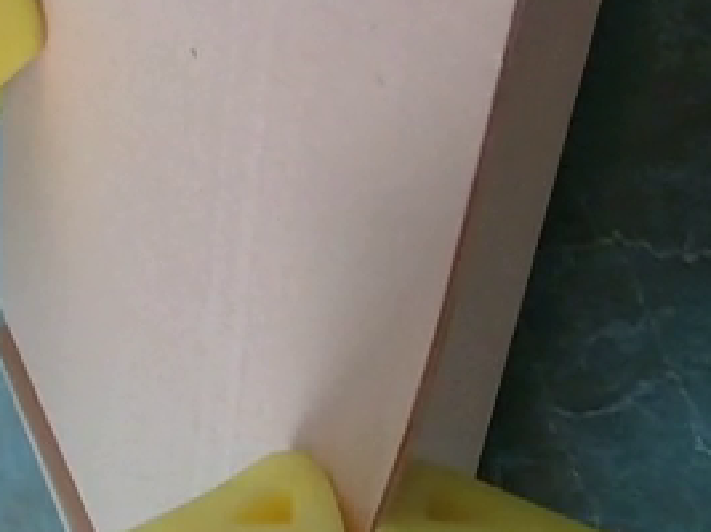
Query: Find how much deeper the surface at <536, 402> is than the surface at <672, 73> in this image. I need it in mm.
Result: 29 mm
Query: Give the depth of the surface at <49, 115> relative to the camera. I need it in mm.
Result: 169 mm
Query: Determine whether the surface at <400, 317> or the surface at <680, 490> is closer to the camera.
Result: The surface at <400, 317>
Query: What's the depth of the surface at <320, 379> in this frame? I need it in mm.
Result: 93 mm
